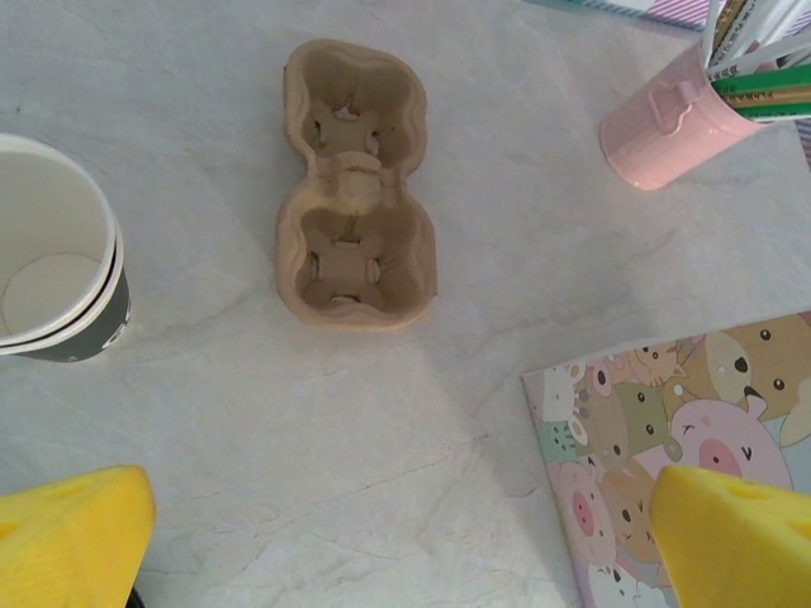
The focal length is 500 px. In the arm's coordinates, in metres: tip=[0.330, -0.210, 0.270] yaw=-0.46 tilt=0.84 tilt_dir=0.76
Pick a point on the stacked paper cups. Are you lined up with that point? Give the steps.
Stacked paper cups: pixel (57, 260)
Going straight down, the gripper lands at: (263, 477)
Offset right in the image ≈ -0.130 m
Offset up in the image ≈ 0.123 m
Image right, in the arm's axes = (cos(yaw), sin(yaw)) = (cos(-0.46), sin(-0.46)) = (0.896, -0.444)
Image up, in the arm's axes = (-sin(yaw), cos(yaw)) = (0.444, 0.896)
Move = offset right * image right + offset up * image up = -0.130 * (0.896, -0.444) + 0.123 * (0.444, 0.896) = (-0.062, 0.168) m
Goal = tip + move = (0.330, -0.210) + (-0.062, 0.168) = (0.268, -0.042) m
Length of the move = sqrt((-0.062)^2 + 0.168^2) = 0.179 m
Lined up (within 0.02 m)? 0.179 >= 0.02, so no
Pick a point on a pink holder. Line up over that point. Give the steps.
Pink holder: pixel (665, 127)
Going straight down, the gripper lands at: (263, 477)
Offset right in the image ≈ 0.301 m
Offset up in the image ≈ 0.278 m
Image right, in the arm's axes = (cos(yaw), sin(yaw)) = (cos(-0.46), sin(-0.46)) = (0.896, -0.444)
Image up, in the arm's axes = (-sin(yaw), cos(yaw)) = (0.444, 0.896)
Move = offset right * image right + offset up * image up = 0.301 * (0.896, -0.444) + 0.278 * (0.444, 0.896) = (0.393, 0.115) m
Goal = tip + move = (0.330, -0.210) + (0.393, 0.115) = (0.723, -0.095) m
Length of the move = sqrt(0.393^2 + 0.115^2) = 0.409 m
Lined up already (within 0.02 m)? 0.409 >= 0.02, so no
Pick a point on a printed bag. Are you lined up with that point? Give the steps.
Printed bag: pixel (634, 431)
Going straight down, the gripper lands at: (263, 477)
Offset right in the image ≈ 0.191 m
Offset up in the image ≈ 0.023 m
Image right, in the arm's axes = (cos(yaw), sin(yaw)) = (cos(-0.46), sin(-0.46)) = (0.896, -0.444)
Image up, in the arm's axes = (-sin(yaw), cos(yaw)) = (0.444, 0.896)
Move = offset right * image right + offset up * image up = 0.191 * (0.896, -0.444) + 0.023 * (0.444, 0.896) = (0.181, -0.064) m
Goal = tip + move = (0.330, -0.210) + (0.181, -0.064) = (0.511, -0.274) m
Length of the move = sqrt(0.181^2 + (-0.064)^2) = 0.192 m
Lined up (within 0.02 m)? 0.192 >= 0.02, so no
